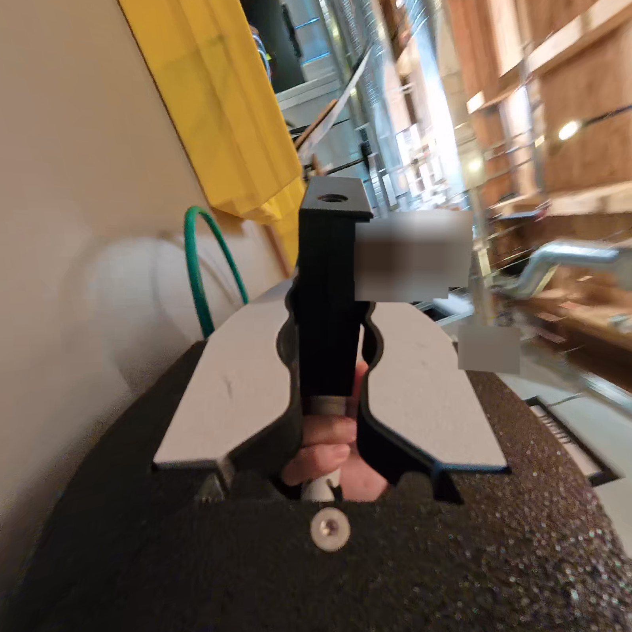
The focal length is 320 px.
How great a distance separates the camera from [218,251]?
0.311m

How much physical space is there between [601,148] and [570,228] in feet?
2.738

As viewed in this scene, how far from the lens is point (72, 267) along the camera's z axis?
0.404ft

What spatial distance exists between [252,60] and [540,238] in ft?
14.737

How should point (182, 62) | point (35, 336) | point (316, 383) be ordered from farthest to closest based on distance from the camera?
point (182, 62), point (316, 383), point (35, 336)

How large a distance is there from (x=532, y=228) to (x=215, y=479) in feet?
15.569

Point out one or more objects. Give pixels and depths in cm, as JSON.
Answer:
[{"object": "switch", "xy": [328, 260], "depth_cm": 10.7}, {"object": "yellow bin", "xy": [207, 75], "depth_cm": 30.5}, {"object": "pale table", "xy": [35, 177], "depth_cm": 12.2}]

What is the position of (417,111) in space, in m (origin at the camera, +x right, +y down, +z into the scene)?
(1.567, -3.124, 4.721)

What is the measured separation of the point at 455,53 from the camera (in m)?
3.101

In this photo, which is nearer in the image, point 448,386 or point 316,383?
point 448,386

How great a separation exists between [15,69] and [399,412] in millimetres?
195

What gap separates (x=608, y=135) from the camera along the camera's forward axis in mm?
2538

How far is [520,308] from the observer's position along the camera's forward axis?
12.475 ft

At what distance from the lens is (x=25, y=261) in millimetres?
105

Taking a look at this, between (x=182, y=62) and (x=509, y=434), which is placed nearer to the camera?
(x=509, y=434)

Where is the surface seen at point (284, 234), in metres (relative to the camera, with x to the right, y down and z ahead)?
(-0.075, -0.207, 0.809)

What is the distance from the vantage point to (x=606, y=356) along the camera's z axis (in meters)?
3.268

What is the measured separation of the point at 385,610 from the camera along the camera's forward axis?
0.136ft
